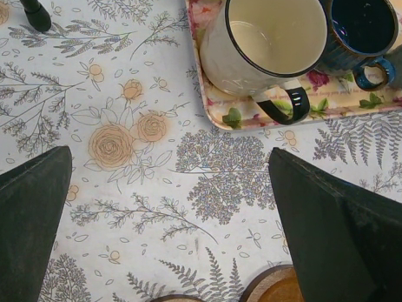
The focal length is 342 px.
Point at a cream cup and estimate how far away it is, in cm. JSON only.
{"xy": [272, 25], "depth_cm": 31.8}
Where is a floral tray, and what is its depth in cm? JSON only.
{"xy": [250, 116], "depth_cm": 33.7}
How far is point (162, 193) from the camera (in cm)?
30.7
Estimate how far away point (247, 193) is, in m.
0.325
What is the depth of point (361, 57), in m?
0.305
